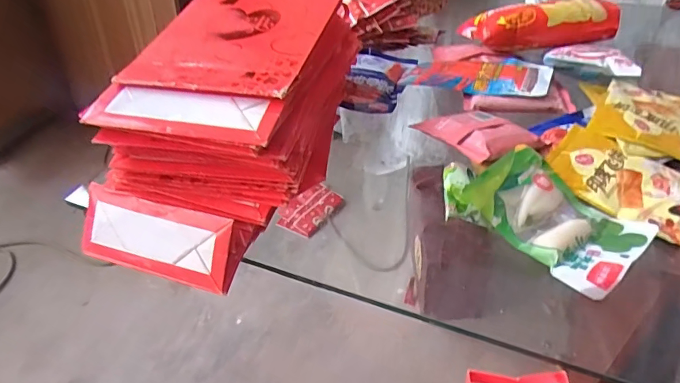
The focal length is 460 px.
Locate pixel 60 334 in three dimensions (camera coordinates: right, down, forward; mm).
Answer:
(-588, 301, 964)

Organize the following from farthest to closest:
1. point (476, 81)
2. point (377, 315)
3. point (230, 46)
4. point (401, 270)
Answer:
point (401, 270), point (377, 315), point (476, 81), point (230, 46)

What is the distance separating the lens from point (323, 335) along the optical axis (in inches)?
35.97

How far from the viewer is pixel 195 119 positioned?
1.439 feet

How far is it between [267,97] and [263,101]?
17mm

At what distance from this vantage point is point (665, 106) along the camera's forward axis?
1.895ft

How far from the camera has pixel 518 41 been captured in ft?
2.214

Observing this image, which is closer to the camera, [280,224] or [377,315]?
[377,315]

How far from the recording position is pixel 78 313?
1003 mm

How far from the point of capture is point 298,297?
96.8 centimetres

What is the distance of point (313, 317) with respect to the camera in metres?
0.939

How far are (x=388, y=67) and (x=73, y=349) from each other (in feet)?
2.755

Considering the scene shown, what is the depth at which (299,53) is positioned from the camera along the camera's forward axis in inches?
17.76

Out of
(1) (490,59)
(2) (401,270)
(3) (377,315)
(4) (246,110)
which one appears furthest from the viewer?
(2) (401,270)

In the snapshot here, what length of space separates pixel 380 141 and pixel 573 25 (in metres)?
0.599

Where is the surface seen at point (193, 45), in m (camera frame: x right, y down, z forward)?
(-0.155, -0.155, 0.487)

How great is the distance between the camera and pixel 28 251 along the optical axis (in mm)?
1081

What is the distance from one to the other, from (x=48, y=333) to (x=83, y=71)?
69.5 cm

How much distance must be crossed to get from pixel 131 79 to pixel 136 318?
70.8 centimetres

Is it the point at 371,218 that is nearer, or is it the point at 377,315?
the point at 377,315

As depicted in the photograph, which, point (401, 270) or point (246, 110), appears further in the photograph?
point (401, 270)

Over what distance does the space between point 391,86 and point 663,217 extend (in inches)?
14.49

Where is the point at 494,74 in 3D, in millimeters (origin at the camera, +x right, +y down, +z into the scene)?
(209, -158, 619)
